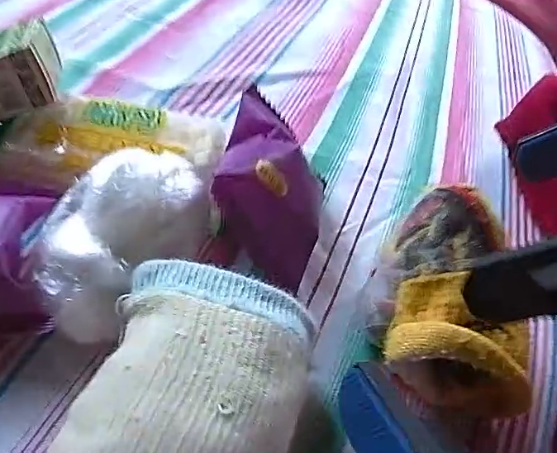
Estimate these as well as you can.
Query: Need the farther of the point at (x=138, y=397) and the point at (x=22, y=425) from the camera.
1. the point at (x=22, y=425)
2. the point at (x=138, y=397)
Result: 1. the point at (x=22, y=425)
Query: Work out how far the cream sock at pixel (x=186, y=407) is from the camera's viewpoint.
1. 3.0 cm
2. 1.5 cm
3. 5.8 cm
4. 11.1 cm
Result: 4. 11.1 cm
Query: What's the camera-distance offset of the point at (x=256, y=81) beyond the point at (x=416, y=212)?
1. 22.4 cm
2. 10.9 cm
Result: 2. 10.9 cm
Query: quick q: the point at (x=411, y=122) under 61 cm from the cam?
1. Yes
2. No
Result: 1. Yes
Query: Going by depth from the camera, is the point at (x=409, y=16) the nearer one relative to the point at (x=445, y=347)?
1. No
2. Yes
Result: 1. No
